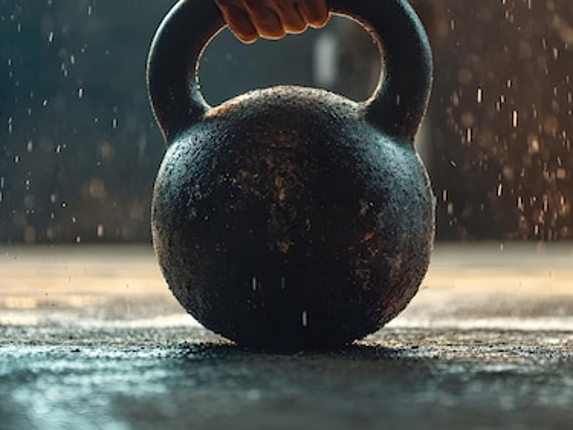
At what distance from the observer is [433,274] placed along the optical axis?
4928 mm

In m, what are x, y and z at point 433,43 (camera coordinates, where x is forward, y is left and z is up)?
(9.52, -1.30, 1.52)

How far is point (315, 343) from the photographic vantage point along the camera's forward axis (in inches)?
72.5

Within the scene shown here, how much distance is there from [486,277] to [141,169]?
658cm

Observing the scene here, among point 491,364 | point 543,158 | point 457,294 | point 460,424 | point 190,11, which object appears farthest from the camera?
point 543,158

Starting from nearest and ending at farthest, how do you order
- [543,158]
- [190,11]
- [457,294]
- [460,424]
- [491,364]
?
[460,424]
[491,364]
[190,11]
[457,294]
[543,158]

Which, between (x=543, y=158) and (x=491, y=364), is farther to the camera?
(x=543, y=158)

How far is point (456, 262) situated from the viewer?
20.3ft

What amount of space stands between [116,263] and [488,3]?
20.0 ft

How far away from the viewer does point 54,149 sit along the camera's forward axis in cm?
1069

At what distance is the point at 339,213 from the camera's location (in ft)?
5.69

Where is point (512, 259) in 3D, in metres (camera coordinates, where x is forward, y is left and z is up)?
(6.48, -1.37, -0.27)

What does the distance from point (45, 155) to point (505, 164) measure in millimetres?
4540

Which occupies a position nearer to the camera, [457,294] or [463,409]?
[463,409]

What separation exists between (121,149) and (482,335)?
8.76 metres

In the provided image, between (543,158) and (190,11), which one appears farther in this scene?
(543,158)

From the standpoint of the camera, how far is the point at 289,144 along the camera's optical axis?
5.83 feet

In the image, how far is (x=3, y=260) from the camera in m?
6.67

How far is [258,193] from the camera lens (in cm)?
175

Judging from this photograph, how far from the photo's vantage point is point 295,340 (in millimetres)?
1828

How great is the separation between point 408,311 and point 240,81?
7.95 metres

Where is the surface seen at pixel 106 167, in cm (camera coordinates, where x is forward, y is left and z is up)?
(1077, 179, 47)

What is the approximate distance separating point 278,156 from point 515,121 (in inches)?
369
